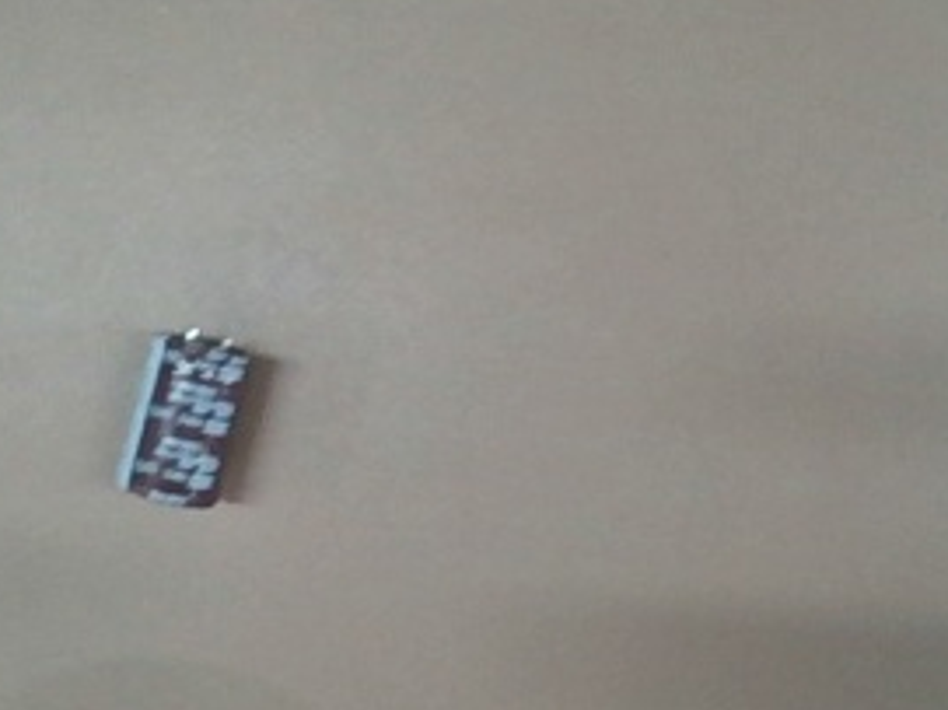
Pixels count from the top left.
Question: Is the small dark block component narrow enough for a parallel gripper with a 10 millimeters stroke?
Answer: No

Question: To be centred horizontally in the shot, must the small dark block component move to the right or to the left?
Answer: right

